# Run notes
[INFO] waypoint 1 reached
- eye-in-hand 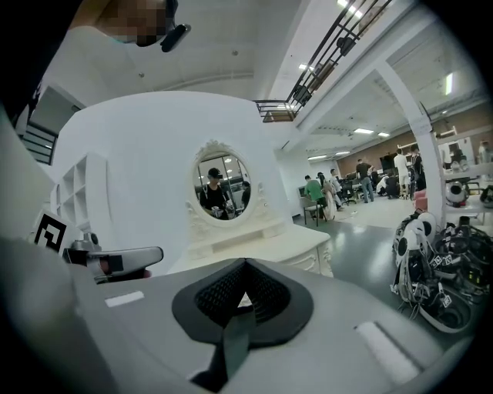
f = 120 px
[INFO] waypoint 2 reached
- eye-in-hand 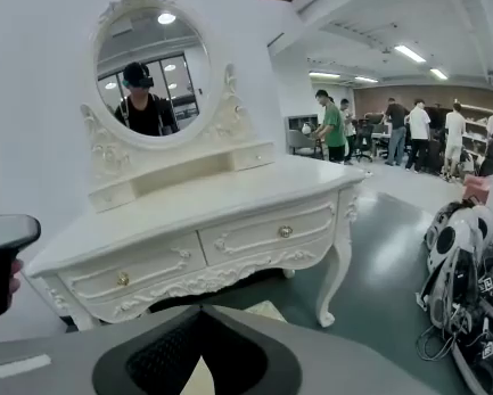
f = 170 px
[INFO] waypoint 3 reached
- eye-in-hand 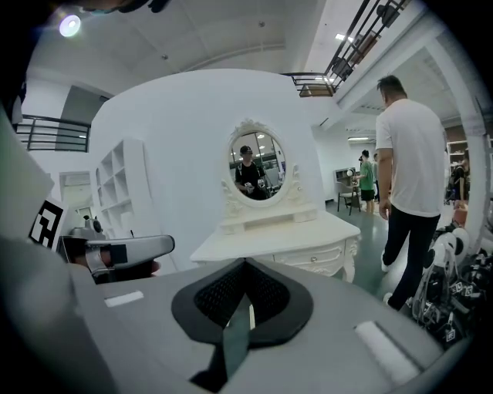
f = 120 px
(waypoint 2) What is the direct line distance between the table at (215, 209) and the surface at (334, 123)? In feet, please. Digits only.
9.9
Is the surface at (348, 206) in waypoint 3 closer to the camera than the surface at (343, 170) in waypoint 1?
Yep
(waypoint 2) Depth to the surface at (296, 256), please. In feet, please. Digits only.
1.5
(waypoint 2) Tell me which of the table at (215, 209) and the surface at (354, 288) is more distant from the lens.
surface at (354, 288)
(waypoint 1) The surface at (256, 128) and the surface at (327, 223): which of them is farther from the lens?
surface at (327, 223)
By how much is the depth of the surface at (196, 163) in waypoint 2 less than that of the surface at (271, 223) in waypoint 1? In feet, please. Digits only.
0.8
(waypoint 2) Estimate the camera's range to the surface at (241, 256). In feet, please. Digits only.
1.4
